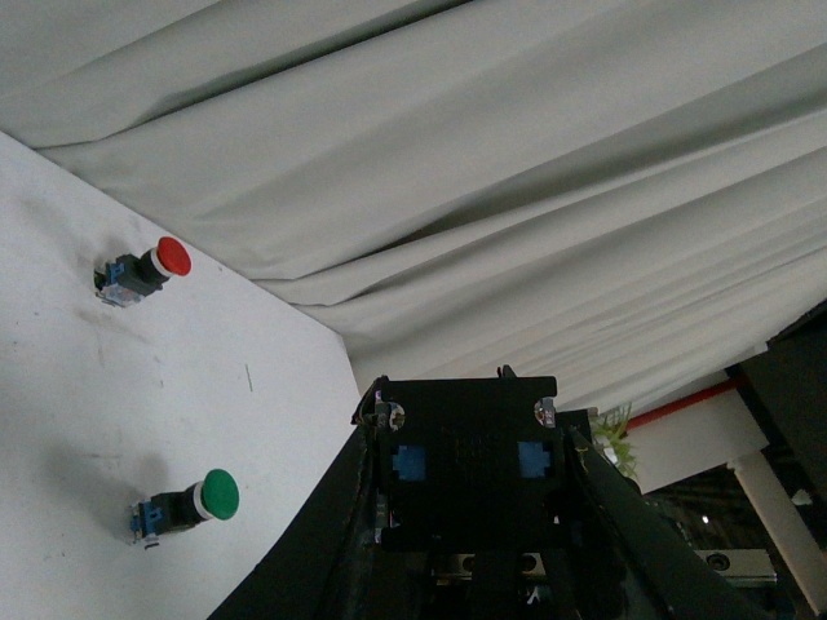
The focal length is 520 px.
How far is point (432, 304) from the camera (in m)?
0.93
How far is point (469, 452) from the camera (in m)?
0.09
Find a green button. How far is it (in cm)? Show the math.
Pixel: (220, 491)
Edges: (220, 469), (220, 518)
Size in the image = 518 − 469 = 49 px
True size ≈ 3.6 cm
Depth = focal length × true size / size in the image = 520 × 3.6 / 49 = 38.2 cm
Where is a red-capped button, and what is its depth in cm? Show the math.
Pixel: (173, 257)
Edges: (158, 241), (189, 271)
Size in the image = √((189 − 158)² + (271 − 241)²) = 43 px
True size ≈ 3.6 cm
Depth = focal length × true size / size in the image = 520 × 3.6 / 43 = 43.5 cm
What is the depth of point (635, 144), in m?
0.65
